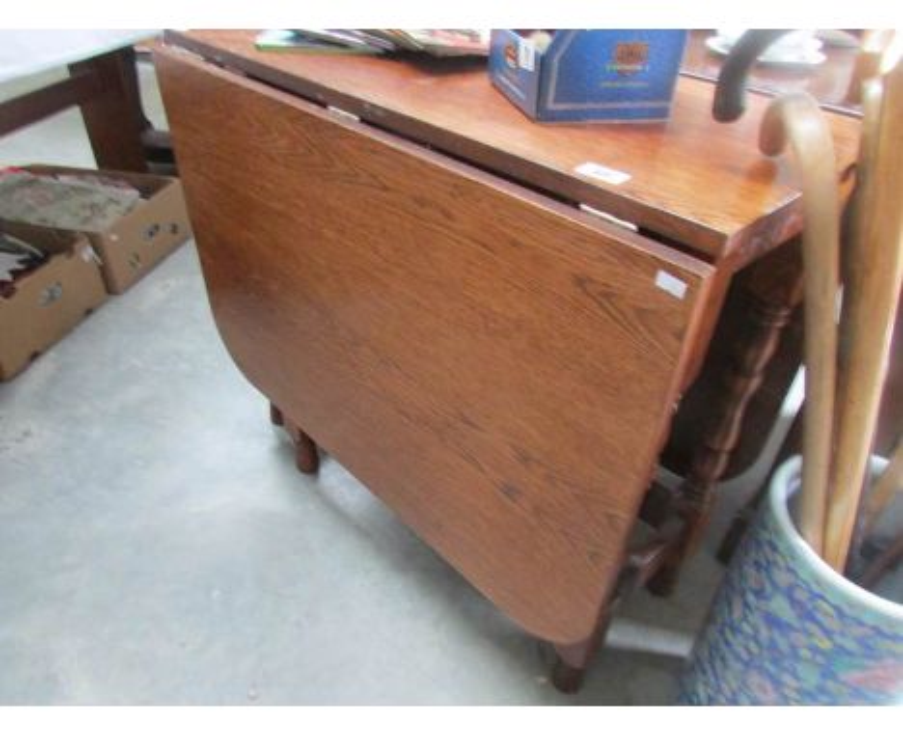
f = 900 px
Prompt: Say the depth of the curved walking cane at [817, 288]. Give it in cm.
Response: The camera is 100.2 cm from the curved walking cane at [817, 288].

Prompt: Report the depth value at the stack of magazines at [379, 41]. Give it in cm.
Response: Around 135.8 cm.

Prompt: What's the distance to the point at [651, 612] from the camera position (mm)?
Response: I'd say 1622 mm.

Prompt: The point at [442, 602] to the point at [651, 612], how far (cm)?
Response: 37.7 cm or so.

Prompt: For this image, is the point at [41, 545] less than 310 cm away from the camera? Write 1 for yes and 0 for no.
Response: 1

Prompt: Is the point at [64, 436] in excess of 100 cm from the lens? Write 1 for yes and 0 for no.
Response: 1

